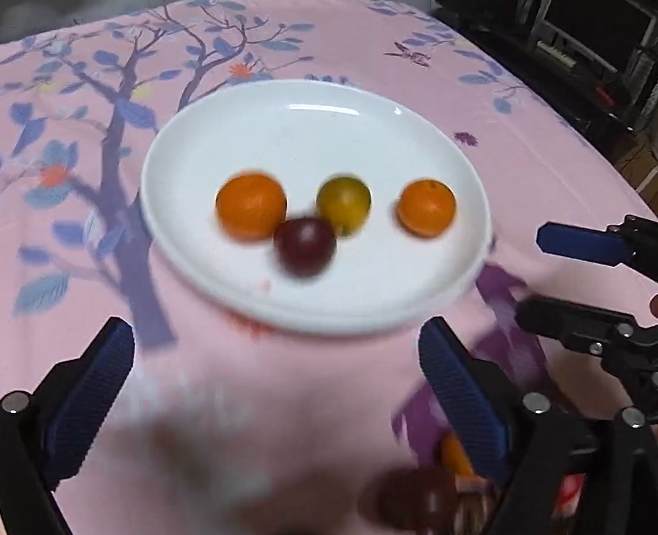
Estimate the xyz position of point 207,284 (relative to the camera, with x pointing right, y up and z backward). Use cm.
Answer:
(-6.3, -1.0, -19.6)

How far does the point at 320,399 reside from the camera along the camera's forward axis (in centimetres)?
20.6

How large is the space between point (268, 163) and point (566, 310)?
0.788 feet

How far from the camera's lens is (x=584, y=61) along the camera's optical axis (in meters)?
1.060

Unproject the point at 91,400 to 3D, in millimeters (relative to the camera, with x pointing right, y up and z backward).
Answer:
(-56, -35, -78)

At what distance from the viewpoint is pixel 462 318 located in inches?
10.07

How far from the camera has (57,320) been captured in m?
0.192

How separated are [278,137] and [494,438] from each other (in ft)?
0.963

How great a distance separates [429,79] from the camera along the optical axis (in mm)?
451

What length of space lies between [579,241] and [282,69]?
35.2 cm

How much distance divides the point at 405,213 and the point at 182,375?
0.584ft

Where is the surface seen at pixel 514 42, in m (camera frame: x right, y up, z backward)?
(0.578, 0.634, -0.918)

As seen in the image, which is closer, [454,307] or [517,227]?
[454,307]

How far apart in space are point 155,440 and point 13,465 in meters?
0.140

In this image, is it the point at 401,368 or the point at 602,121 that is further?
the point at 602,121

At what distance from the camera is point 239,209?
0.226 metres

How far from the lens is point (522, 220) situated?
0.324 metres

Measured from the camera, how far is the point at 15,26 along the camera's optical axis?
0.565 metres

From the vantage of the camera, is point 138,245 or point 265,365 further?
point 138,245

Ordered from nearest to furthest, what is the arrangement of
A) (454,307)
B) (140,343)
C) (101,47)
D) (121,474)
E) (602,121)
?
(121,474) → (140,343) → (454,307) → (101,47) → (602,121)

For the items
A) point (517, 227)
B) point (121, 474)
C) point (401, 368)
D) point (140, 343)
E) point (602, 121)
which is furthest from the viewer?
point (602, 121)

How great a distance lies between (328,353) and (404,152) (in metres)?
0.199

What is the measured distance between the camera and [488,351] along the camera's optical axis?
243 mm
